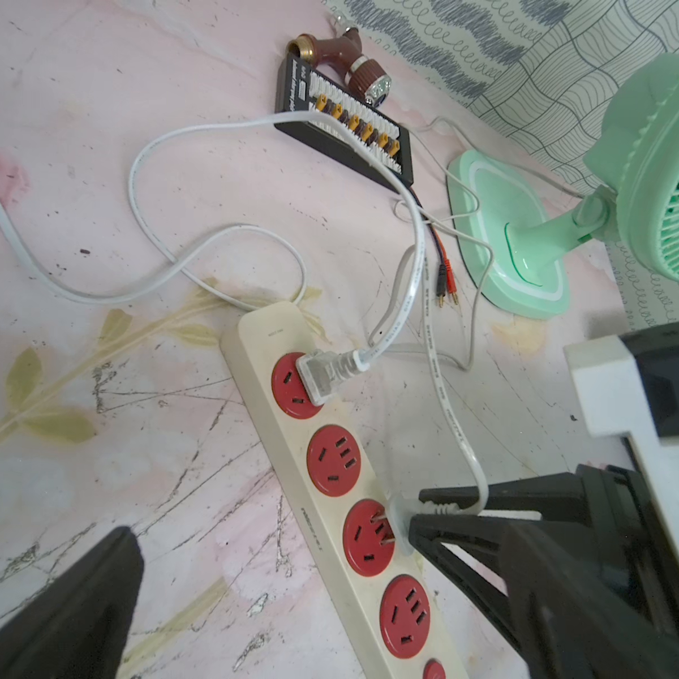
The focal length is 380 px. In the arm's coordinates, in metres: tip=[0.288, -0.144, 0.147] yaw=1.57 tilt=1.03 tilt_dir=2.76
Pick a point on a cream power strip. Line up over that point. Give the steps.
Cream power strip: pixel (388, 614)
Going straight down, the gripper lands at: (189, 536)
Gap right in the picture ≈ 0.106 m
Gap up in the picture ≈ -0.037 m
Picture right, in the arm's axes = (cos(yaw), sin(yaw)) = (cos(1.57), sin(1.57)) = (0.001, 1.000)
Picture up, in the arm's axes = (-sin(yaw), cos(yaw)) = (-1.000, 0.001)
Move = gap right × picture right + gap up × picture up = 0.106 × (0.001, 1.000) + (-0.037) × (-1.000, 0.001) = (0.037, 0.106) m
New position = tip + move = (0.288, -0.144) + (0.037, 0.106) = (0.325, -0.038) m
Distance to move = √(0.037² + 0.106²) = 0.112 m
Lined up before moving (within 0.02 m)? 0.112 ≥ 0.02, so no
